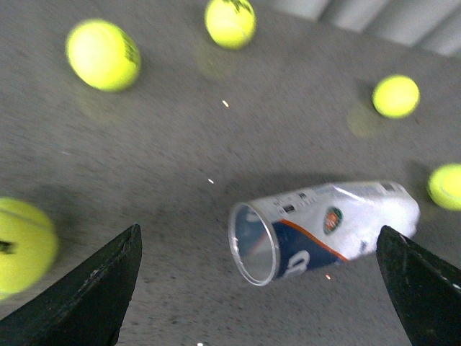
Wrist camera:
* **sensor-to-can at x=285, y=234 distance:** 24cm
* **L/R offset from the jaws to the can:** right: 4cm
